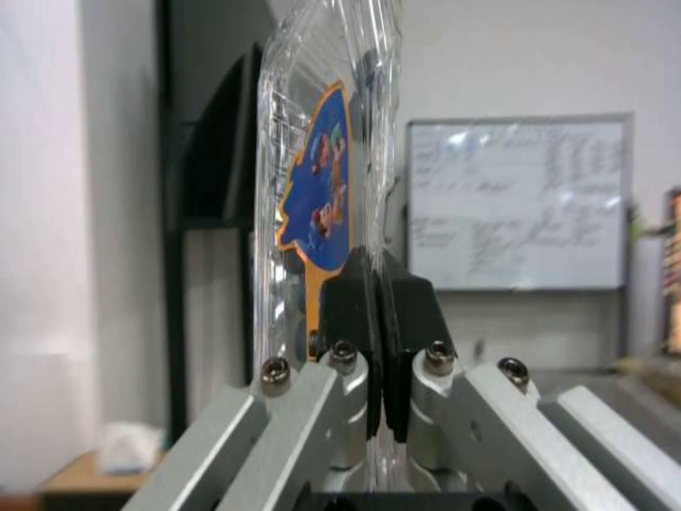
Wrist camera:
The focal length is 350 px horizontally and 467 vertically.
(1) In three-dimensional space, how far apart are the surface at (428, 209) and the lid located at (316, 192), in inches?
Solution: Roughly 91.2 inches in a straight line.
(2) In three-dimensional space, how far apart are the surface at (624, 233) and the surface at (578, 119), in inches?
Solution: Roughly 26.5 inches in a straight line.
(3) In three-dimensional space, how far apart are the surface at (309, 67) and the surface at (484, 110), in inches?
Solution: Roughly 102.1 inches in a straight line.
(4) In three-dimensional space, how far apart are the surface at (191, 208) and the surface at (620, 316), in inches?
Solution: Roughly 119.2 inches in a straight line.
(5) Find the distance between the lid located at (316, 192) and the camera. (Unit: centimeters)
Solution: About 17.1 centimeters.
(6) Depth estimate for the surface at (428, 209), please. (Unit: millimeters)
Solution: The depth is 2390 millimeters.
